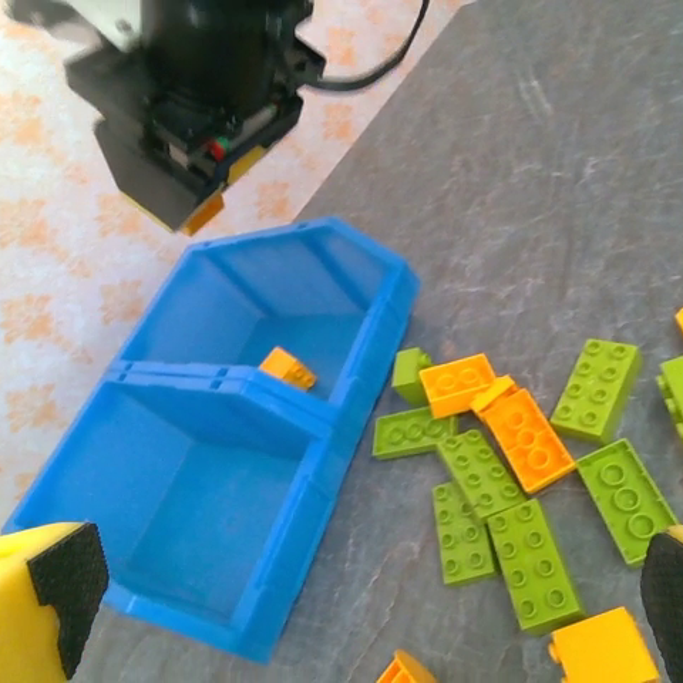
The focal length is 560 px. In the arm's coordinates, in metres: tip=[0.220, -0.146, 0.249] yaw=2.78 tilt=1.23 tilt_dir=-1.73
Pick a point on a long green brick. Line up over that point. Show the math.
Long green brick: pixel (635, 511)
Going straight down, the gripper lands: below the picture
Gap right in the picture ≈ 0.024 m
Gap up in the picture ≈ 0.095 m
Picture right, in the arm's axes = (cos(yaw), sin(yaw)) = (cos(2.78), sin(2.78)) = (-0.935, 0.354)
Picture up, in the arm's axes = (-sin(yaw), cos(yaw)) = (-0.354, -0.935)
Move = gap right * picture right + gap up * picture up = 0.024 * (-0.935, 0.354) + 0.095 * (-0.354, -0.935) = (-0.056, -0.080) m
Target = tip + move = (0.220, -0.146) + (-0.056, -0.080) = (0.164, -0.226) m
Length of the move = sqrt((-0.056)^2 + (-0.080)^2) = 0.098 m
Lined up before moving (within 0.02 m)? 0.098 >= 0.02, so no
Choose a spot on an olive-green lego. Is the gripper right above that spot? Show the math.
Olive-green lego: pixel (588, 413)
Going straight down, the gripper lands: below the picture
Gap right in the picture ≈ 0.017 m
Gap up in the picture ≈ 0.153 m
Picture right, in the arm's axes = (cos(yaw), sin(yaw)) = (cos(2.78), sin(2.78)) = (-0.935, 0.354)
Picture up, in the arm's axes = (-sin(yaw), cos(yaw)) = (-0.354, -0.935)
Move = gap right * picture right + gap up * picture up = 0.017 * (-0.935, 0.354) + 0.153 * (-0.354, -0.935) = (-0.070, -0.137) m
Target = tip + move = (0.220, -0.146) + (-0.070, -0.137) = (0.150, -0.283) m
Length of the move = sqrt((-0.070)^2 + (-0.137)^2) = 0.154 m
Lined up (within 0.02 m)? 0.154 >= 0.02, so no
